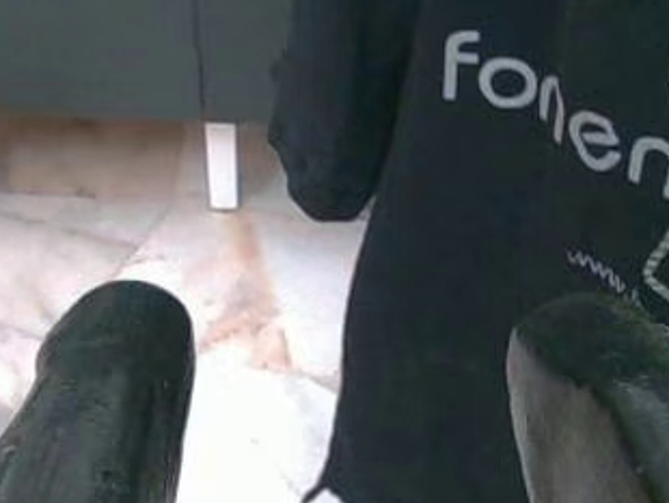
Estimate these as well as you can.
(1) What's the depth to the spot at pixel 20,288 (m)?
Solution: 1.132
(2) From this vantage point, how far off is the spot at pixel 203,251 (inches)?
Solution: 47.0
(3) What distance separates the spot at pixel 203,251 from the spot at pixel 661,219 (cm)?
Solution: 87.3
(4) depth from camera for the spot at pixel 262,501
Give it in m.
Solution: 0.924
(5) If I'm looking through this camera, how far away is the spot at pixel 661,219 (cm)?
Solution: 37.9
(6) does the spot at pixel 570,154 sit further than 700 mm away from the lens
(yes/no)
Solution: no
